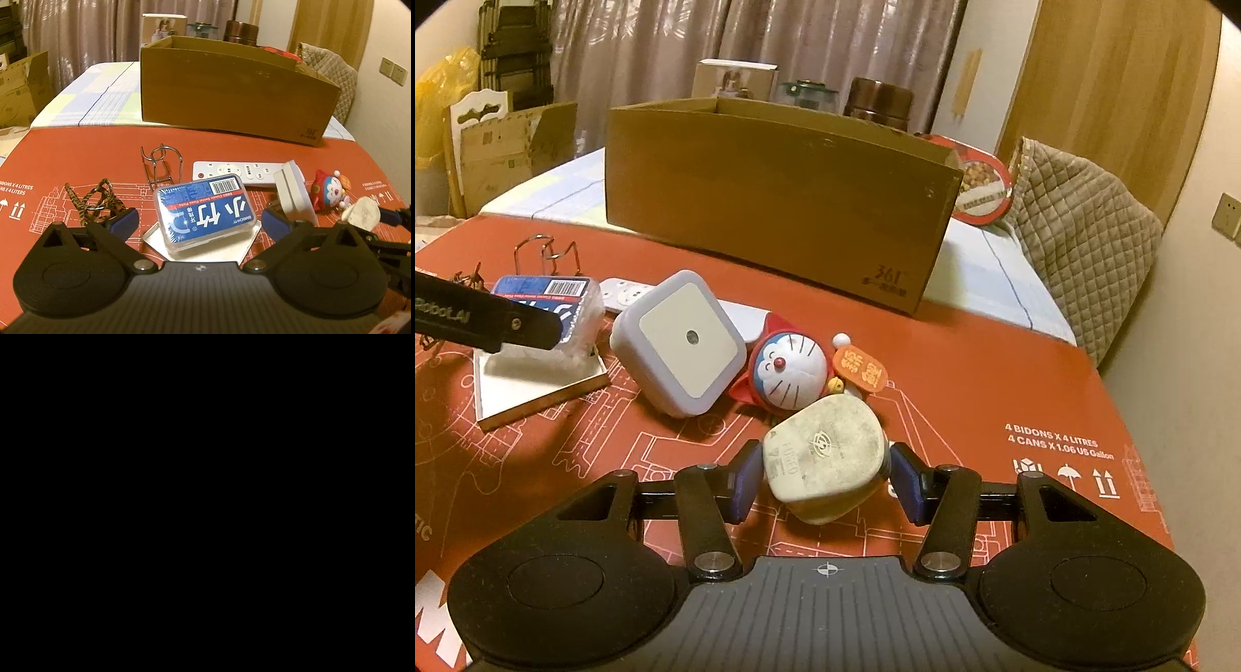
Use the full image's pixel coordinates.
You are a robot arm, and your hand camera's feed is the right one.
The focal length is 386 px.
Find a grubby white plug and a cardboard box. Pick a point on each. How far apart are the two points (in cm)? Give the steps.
Grubby white plug: at (826, 461), depth ≈ 12.8 cm
Cardboard box: at (776, 191), depth ≈ 28.5 cm
Difference in the image plane ≈ 17.1 cm
Depth difference = 28.5 − 12.8 = 15.7 cm
Total distance = √(difference in the image plane² + depth difference²) = √(17.1² + 15.7²) = 23.2 cm
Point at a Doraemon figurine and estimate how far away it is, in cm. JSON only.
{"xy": [790, 372], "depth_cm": 18.4}
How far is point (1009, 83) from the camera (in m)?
0.57
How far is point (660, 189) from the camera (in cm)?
30.8
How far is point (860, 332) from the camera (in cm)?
29.1
